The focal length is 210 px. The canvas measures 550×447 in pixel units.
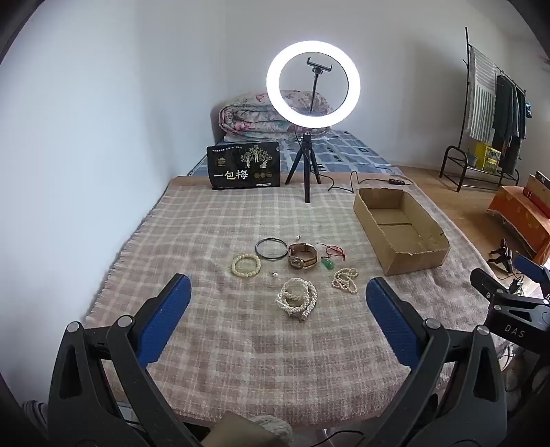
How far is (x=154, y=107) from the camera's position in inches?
21.49

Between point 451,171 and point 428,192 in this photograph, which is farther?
point 451,171

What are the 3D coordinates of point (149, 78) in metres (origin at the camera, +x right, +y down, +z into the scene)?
(-0.402, -0.438, 0.471)

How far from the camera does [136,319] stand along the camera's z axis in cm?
6.4

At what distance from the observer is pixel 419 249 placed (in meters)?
0.411

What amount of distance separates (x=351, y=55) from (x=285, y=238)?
174.7 cm

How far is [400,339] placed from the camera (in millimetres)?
64

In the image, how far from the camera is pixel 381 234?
0.387m

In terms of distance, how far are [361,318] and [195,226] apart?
0.428m

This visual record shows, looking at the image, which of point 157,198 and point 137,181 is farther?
point 157,198

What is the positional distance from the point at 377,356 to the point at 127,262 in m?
0.524

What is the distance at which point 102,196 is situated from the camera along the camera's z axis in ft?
1.201

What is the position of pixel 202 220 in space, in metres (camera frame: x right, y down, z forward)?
(-0.191, 0.010, 0.529)

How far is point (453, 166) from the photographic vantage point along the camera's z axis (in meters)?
1.743

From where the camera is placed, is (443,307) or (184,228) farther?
(184,228)

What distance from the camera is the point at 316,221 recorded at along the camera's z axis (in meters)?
0.529

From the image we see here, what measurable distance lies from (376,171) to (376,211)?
1.328 feet

